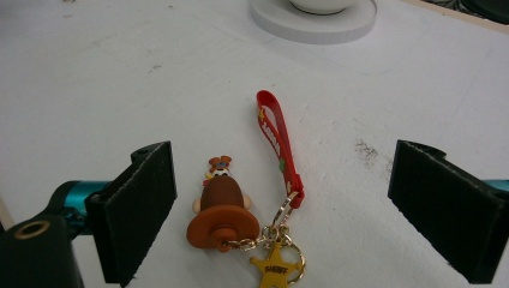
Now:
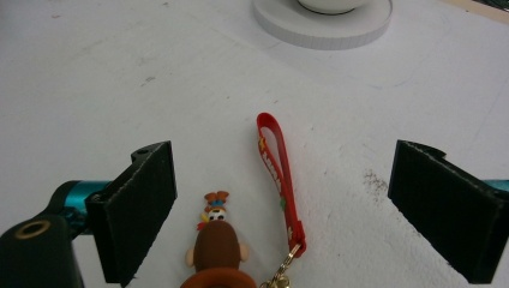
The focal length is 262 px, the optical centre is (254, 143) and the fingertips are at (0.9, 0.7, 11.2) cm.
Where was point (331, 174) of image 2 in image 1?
[326, 143]
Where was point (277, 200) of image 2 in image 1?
[276, 164]
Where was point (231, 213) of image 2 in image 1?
[233, 173]
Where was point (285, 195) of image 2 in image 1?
[284, 156]
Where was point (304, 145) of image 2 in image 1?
[300, 120]
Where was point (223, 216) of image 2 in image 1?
[227, 174]
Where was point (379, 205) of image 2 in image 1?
[370, 168]
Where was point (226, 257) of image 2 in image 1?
[231, 199]
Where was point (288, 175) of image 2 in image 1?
[287, 142]
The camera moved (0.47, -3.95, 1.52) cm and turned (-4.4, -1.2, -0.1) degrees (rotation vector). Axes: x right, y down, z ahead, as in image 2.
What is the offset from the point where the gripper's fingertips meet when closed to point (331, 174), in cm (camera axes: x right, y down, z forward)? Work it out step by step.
Match in image 1: (326, 143)
Lens distortion: small
Corrected for the turn = (326, 143) rotated by (4.4, 1.2, 0.1) degrees = (332, 123)
Parallax in y = 123 - 174 = -51 px
Pixels from centre = 123 - 143 = -20 px
Depth = (focal length * move down - pixels from centre * move ahead) / parallax = (262 * (-3.95) - (-20) * 1.52) / (-51) = (-1034.9 - (-30.4)) / (-51) = -1004.5 / (-51) = 19.7 cm
Right of the camera = (x - centre x) * depth / focal length = (331 - 254) * 19.7 / 262 = 5.8 cm
Down from the camera = (y - centre y) * depth / focal length = (174 - 143) * 19.7 / 262 = 2.3 cm
From the fingertips = (right, down, depth) - fingertips = (5.8, 2.3, 19.7) - (0.9, 0.7, 11.2) = (4.9, 1.6, 8.5) cm
Is that point where the fingertips would close? no
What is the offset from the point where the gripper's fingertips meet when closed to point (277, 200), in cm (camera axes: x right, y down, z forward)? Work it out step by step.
Match in image 1: (276, 164)
Lens distortion: small
Corrected for the turn = (276, 164) rotated by (4.4, 1.2, 0.1) degrees = (281, 144)
Parallax in y = 144 - 200 = -56 px
Pixels from centre = 144 - 143 = 1 px
Depth = (focal length * move down - pixels from centre * move ahead) / parallax = (262 * (-3.95) - 1 * 1.52) / (-56) = (-1034.9 - 1.52) / (-56) = -1036.42 / (-56) = 18.5 cm
Right of the camera = (x - centre x) * depth / focal length = (277 - 254) * 18.5 / 262 = 1.6 cm
Down from the camera = (y - centre y) * depth / focal length = (200 - 143) * 18.5 / 262 = 4.0 cm
From the fingertips = (right, down, depth) - fingertips = (1.6, 4.0, 18.5) - (0.9, 0.7, 11.2) = (0.7, 3.3, 7.3) cm
Is that point where the fingertips would close? no
